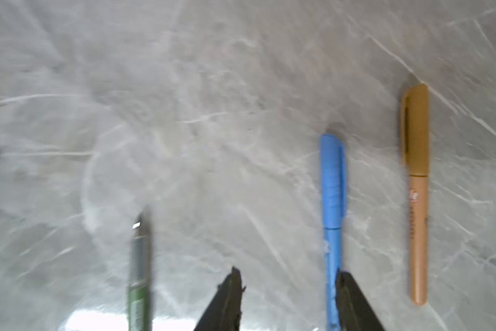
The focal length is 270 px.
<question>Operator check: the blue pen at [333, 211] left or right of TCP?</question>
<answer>right</answer>
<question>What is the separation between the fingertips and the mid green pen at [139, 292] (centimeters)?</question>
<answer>13.6</answer>
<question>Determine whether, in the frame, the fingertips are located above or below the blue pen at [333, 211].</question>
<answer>below</answer>
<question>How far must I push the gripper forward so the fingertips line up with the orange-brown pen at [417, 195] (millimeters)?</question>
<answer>83</answer>
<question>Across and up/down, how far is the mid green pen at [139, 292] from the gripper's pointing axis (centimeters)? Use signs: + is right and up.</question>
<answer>-9.4, -8.0</answer>
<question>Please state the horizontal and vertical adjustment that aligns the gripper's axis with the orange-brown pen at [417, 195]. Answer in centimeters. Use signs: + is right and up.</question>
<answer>+9.0, -2.9</answer>
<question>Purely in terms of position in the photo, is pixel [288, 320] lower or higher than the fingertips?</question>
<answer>lower</answer>
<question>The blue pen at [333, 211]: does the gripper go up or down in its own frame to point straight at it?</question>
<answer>down</answer>
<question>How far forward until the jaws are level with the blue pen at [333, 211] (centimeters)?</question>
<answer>7.7</answer>
